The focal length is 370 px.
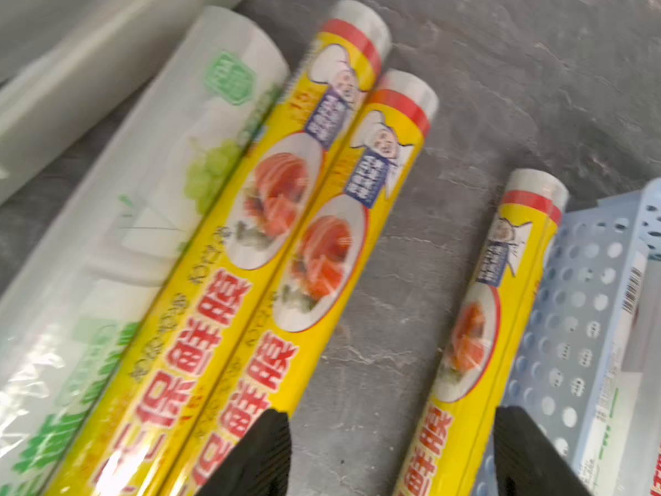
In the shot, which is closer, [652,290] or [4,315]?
[4,315]

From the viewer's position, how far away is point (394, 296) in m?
0.235

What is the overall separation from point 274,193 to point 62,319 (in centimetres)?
9.2

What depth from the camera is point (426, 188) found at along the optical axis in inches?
9.48

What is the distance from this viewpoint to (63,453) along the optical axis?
0.568 feet

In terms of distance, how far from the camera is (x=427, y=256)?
0.239 m

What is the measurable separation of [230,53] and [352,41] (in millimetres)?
64

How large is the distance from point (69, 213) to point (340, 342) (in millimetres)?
142

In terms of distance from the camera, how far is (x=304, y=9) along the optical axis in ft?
0.752

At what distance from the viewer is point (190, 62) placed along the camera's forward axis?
172 mm

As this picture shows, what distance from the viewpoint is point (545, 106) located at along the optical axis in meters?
0.262

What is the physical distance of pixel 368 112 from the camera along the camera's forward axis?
7.91 inches

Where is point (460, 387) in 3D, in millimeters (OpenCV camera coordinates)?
(73, 72, 204)

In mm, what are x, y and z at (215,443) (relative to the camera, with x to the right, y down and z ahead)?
(-48, 80, 179)

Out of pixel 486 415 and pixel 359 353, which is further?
pixel 359 353

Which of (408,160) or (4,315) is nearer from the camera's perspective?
(4,315)

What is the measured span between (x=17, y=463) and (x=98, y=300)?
5.9 centimetres

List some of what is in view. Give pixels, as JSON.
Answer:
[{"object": "clear green-printed roll", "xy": [90, 256]}]
